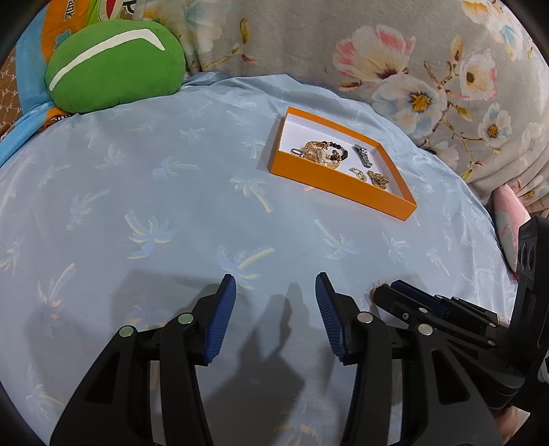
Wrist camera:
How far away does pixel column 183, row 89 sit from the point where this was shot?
Approximately 38.3 cm.

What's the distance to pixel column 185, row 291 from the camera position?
Approximately 12.3 cm.

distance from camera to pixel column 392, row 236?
Approximately 22.8 cm.

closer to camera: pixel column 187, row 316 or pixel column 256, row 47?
Pixel column 187, row 316.

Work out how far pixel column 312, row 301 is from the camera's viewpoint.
Approximately 14.5 cm.

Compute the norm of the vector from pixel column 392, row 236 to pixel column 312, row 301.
Approximately 14.8 cm.

